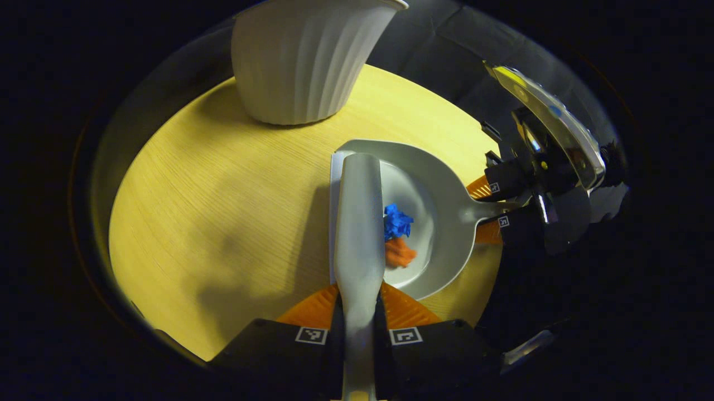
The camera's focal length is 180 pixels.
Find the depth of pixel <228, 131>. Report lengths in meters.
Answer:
About 0.192 m
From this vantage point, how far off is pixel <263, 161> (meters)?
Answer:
About 0.195 m
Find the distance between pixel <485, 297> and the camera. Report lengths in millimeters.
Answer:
About 203 mm
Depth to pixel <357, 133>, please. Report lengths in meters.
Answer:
About 0.247 m
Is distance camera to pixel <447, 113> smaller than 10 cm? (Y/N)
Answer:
N
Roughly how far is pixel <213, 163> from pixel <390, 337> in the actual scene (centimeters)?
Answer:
About 27.0 cm
